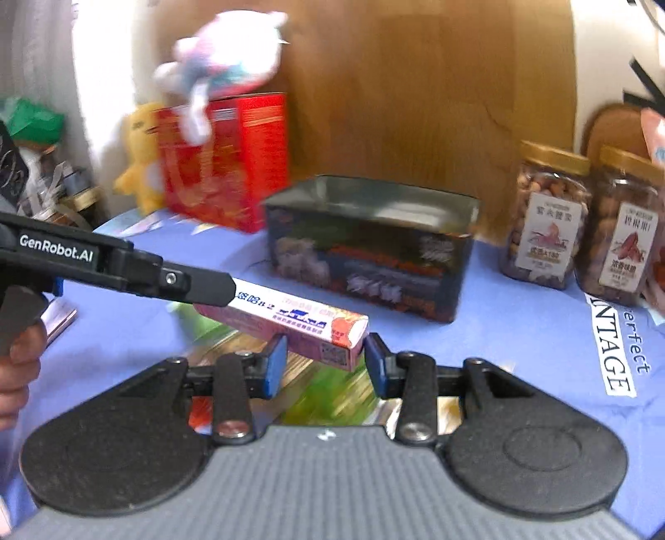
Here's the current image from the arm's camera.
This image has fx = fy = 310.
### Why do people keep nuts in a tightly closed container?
A tight seal keeps out air and moisture, so the nuts stay fresh and crunchy for longer.

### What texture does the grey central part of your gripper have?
It has a ribbed texture with fine parallel ridges.

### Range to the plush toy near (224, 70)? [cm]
31.3 centimetres

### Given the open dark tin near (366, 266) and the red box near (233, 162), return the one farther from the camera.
The red box

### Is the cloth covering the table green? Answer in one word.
No

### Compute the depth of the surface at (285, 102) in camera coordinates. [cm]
44.0 centimetres

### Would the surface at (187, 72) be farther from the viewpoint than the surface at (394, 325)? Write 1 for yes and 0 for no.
1

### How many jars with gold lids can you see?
There are two jars with gold lids.

